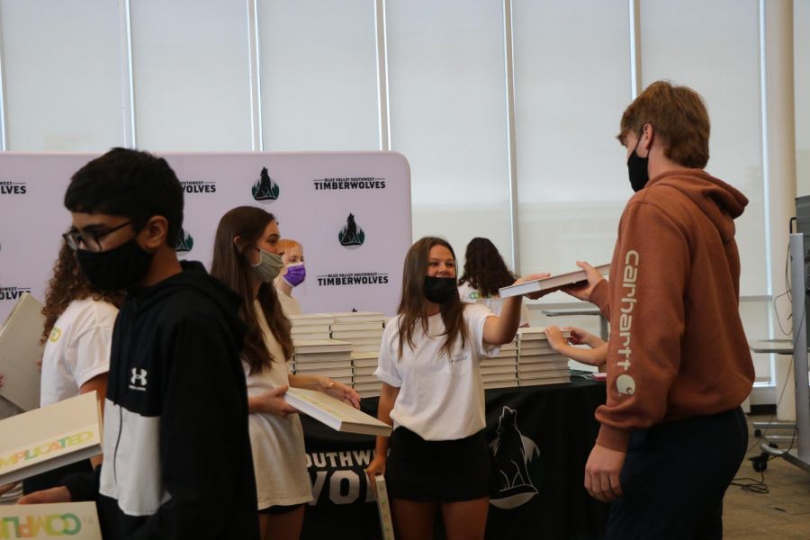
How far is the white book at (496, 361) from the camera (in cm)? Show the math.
Edges: (480, 362), (516, 360)
Real size ≈ 16.6 cm
Apparent size = √((516 - 480)² + (362 - 360)²) = 36 px
Focal length ≈ 780 px
Distance = focal length · real size / apparent size = 780 · 16.6 / 36 = 359.7 cm
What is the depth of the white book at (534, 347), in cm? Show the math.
Edges: (517, 353), (554, 350)
Real size ≈ 17.1 cm
Apparent size = √((554 - 517)² + (353 - 350)²) = 37 px
Distance = focal length · real size / apparent size = 780 · 17.1 / 37 = 360.5 cm
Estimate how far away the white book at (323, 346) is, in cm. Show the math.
Edges: (294, 347), (351, 345)
Real size ≈ 24.8 cm
Apparent size = √((351 - 294)² + (347 - 345)²) = 57 px
Distance = focal length · real size / apparent size = 780 · 24.8 / 57 = 339.4 cm
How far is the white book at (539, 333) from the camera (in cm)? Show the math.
Edges: (516, 334), (569, 334)
Real size ≈ 24.4 cm
Apparent size = 569 - 516 = 53 px
Distance = focal length · real size / apparent size = 780 · 24.4 / 53 = 359.1 cm
